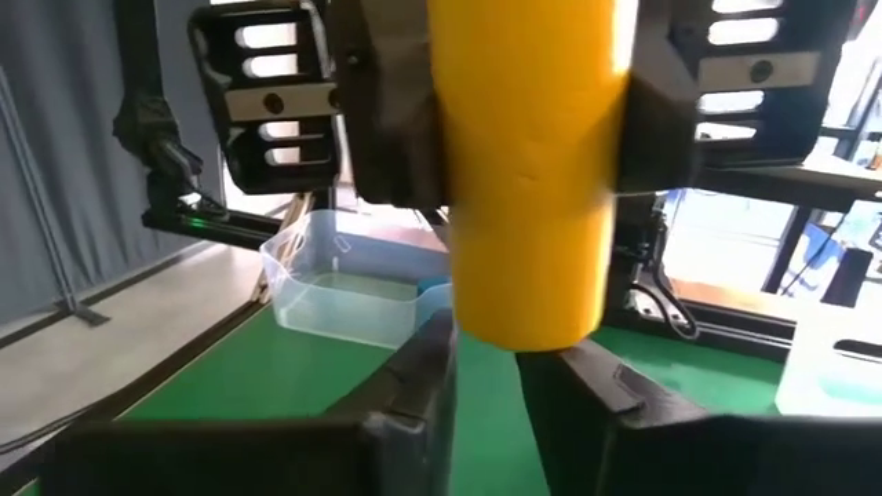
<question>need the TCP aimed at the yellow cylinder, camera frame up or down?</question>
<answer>up</answer>
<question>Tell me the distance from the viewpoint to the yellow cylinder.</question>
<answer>around 2.6 in</answer>
